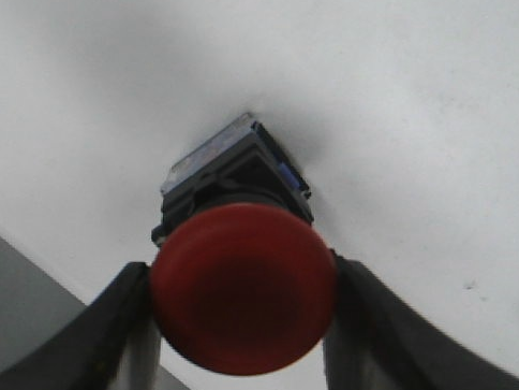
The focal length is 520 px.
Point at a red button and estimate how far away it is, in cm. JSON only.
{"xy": [242, 277], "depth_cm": 10.5}
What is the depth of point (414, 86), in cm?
17.1
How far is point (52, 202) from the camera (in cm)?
17.8
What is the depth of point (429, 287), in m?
0.20
